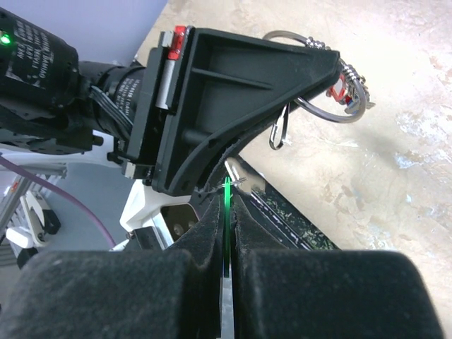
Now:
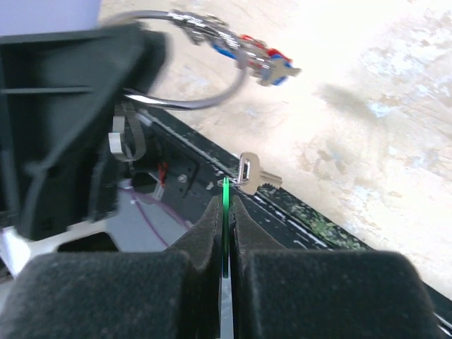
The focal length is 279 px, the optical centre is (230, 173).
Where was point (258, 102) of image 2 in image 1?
[295, 132]
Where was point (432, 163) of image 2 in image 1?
[441, 216]
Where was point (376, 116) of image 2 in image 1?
[400, 167]
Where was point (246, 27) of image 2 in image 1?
hidden
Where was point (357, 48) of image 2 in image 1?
[393, 108]
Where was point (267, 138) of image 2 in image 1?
[296, 166]
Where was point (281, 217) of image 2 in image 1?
[295, 239]
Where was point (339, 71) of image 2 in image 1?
[374, 123]
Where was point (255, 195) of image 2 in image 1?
[273, 214]
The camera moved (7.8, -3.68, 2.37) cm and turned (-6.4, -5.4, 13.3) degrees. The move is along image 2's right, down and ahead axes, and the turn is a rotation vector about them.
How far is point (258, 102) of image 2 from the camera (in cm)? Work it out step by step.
Same point in image 1: (295, 132)
Lens distortion: small
Without the rotation = (295, 132) rotated by (6.4, 5.4, -13.3) degrees = (310, 80)
Disparity in x = 310 - 258 = 52 px
Pixels from centre = 310 - 230 = 80 px
Depth = (focal length * move right - pixels from centre * move ahead) / disparity = (279 * 7.8 - 80 * 2.37) / 52 = (2176.2 - 189.6) / 52 = 1986.6 / 52 = 38.2 cm
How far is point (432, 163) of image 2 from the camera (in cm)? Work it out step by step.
Same point in image 1: (441, 216)
Lens distortion: small
Without the rotation = (441, 216) rotated by (6.4, 5.4, -13.3) degrees = (486, 130)
Disparity in x = 486 - 432 = 54 px
Pixels from centre = 486 - 230 = 256 px
Depth = (focal length * move right - pixels from centre * move ahead) / disparity = (279 * 7.8 - 256 * 2.37) / 54 = (2176.2 - 606.72) / 54 = 1569.48 / 54 = 29.1 cm
